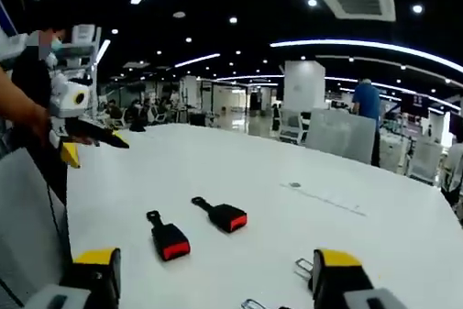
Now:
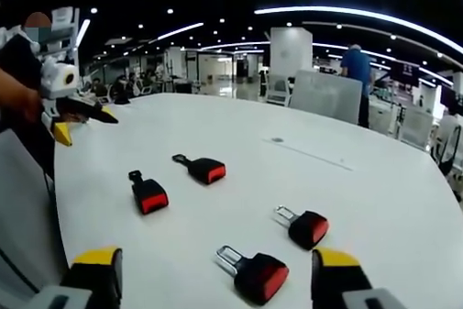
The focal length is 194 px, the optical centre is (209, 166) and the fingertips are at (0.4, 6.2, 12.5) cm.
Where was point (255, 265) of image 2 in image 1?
out of view
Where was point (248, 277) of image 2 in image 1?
out of view
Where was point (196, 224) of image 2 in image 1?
[219, 273]
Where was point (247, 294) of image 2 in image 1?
out of view
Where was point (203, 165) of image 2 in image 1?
[224, 213]
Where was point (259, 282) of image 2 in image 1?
out of view
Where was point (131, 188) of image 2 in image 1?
[151, 231]
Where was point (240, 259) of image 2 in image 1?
out of view
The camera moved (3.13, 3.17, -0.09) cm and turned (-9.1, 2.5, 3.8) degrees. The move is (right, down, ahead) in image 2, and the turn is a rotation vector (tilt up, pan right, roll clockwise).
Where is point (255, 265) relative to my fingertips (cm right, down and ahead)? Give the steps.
Same point in image 1: out of view, so can't triangulate
Depth by eye ~ 17.6 cm
Right of the camera ~ 4.7 cm
Down from the camera ~ 10.1 cm
Offset = (right, down, depth) - fingertips = (4.7, 10.1, 17.6) - (0.4, 6.2, 12.5) = (4.3, 3.9, 5.1) cm
Would the fingertips close on that exact spot? no
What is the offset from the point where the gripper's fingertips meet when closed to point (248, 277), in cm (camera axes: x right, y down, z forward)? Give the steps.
Same point in image 1: out of view, so can't triangulate
Depth by eye ~ 16.7 cm
Right of the camera ~ 3.8 cm
Down from the camera ~ 11.1 cm
Offset = (right, down, depth) - fingertips = (3.8, 11.1, 16.7) - (0.4, 6.2, 12.5) = (3.4, 4.9, 4.2) cm
Would the fingertips close on that exact spot? no
